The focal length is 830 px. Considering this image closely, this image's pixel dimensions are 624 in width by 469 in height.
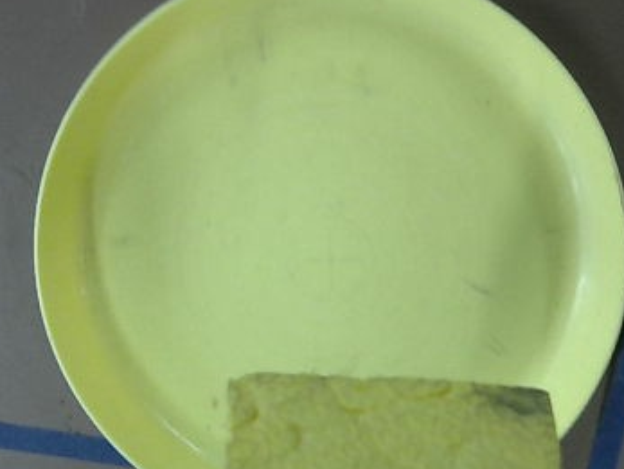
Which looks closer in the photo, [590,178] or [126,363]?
[590,178]

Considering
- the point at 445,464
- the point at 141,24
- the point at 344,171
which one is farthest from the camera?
the point at 344,171

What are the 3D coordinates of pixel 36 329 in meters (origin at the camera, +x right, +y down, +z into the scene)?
(-0.095, 0.033, 0.288)

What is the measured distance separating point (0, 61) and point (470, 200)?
157 mm

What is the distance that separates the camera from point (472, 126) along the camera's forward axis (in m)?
0.263

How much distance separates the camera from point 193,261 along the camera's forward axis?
0.277 metres

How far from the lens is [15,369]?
29.1 cm

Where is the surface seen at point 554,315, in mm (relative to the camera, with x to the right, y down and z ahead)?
(80, 27, 272)

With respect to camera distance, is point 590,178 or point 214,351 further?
point 214,351

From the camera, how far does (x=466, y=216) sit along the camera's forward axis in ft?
0.885

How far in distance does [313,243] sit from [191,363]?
60mm

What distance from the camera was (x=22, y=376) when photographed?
29.1 cm

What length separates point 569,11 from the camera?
10.16 inches

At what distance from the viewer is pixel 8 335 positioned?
28.8 cm

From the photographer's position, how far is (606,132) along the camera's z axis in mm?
265

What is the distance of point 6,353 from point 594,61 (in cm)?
21.9

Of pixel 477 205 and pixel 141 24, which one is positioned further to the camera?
pixel 477 205

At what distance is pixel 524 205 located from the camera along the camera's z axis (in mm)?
267

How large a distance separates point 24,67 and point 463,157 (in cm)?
14.3

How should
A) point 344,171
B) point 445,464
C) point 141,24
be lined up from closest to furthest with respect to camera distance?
point 445,464, point 141,24, point 344,171

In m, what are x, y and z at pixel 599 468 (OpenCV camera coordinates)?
(0.101, 0.082, 0.288)

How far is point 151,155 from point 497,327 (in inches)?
5.00

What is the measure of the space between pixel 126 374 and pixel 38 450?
49mm
